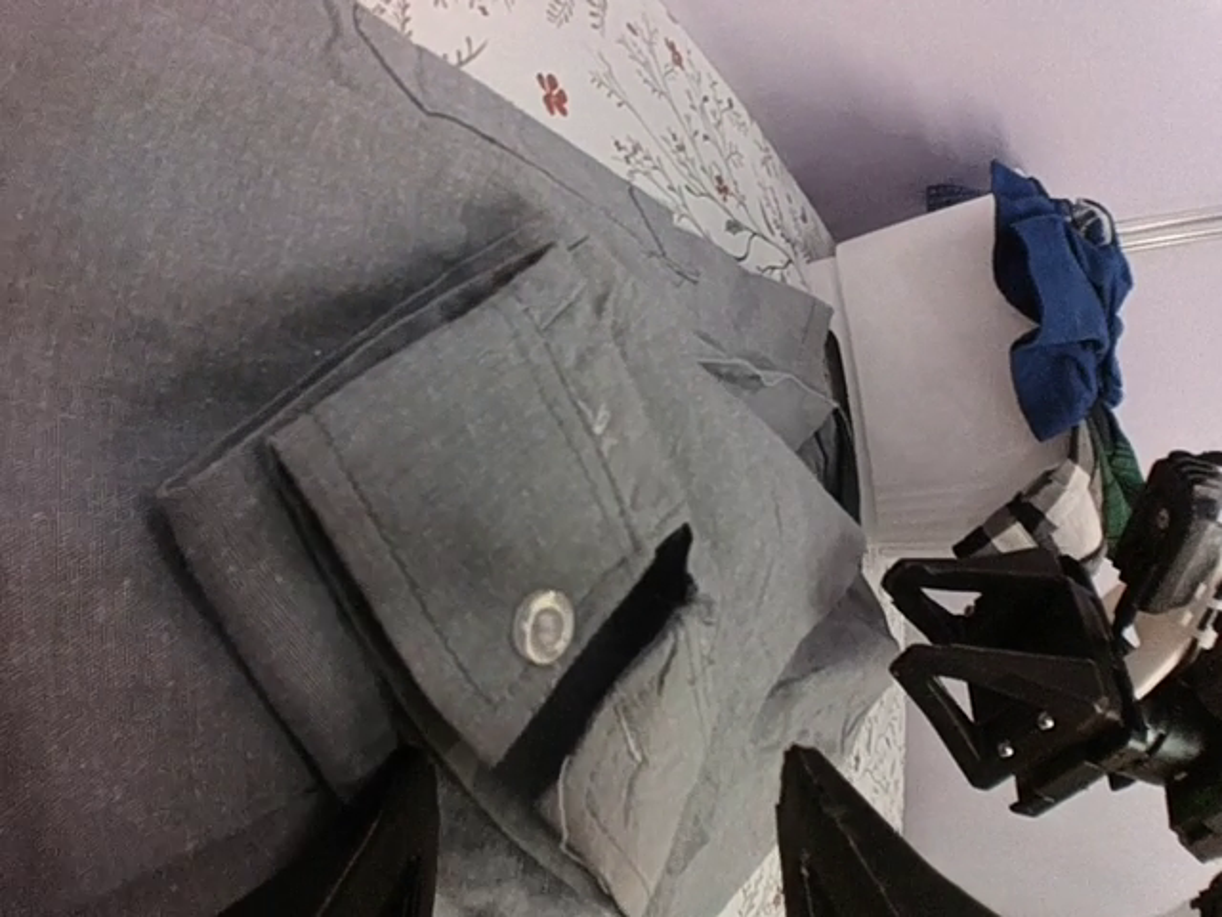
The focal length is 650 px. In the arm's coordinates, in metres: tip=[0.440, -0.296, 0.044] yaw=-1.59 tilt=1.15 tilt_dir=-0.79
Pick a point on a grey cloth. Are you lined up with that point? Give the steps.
Grey cloth: pixel (239, 176)
Going straight down, the gripper lands at: (520, 765)
Error right in the picture ≈ -0.062 m
Error up in the picture ≈ 0.086 m
Picture right, in the arm's axes = (cos(yaw), sin(yaw)) = (cos(-1.59), sin(-1.59)) = (-0.019, -1.000)
Picture up, in the arm's axes = (-sin(yaw), cos(yaw)) = (1.000, -0.019)
Move = error right × picture right + error up × picture up = -0.062 × (-0.019, -1.000) + 0.086 × (1.000, -0.019) = (0.087, 0.060) m
Goal = tip + move = (0.440, -0.296) + (0.087, 0.060) = (0.527, -0.236) m
Length of the move = √(0.087² + 0.060²) = 0.106 m
Lined up (within 0.02 m)? 0.106 ≥ 0.02, so no
